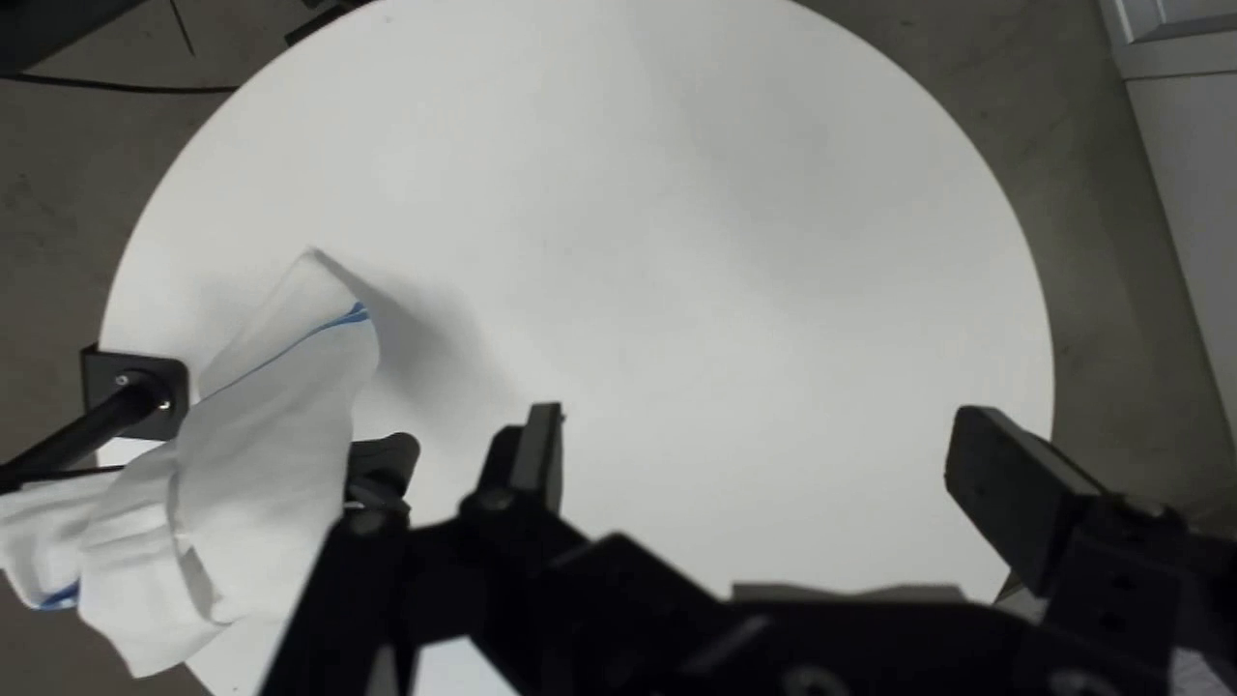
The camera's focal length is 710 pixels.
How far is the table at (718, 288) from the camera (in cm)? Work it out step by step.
Actual size ~ 81.0 cm
Edges: (172, 167), (1052, 362)
Apparent size = sqrt((1052 - 172)**2 + (362 - 167)**2) = 901 px
Distance = focal length * actual size / apparent size = 710 * 81.0 / 901 = 63.8 cm
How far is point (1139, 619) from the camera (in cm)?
8.5
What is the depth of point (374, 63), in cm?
57.8
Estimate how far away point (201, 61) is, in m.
1.225
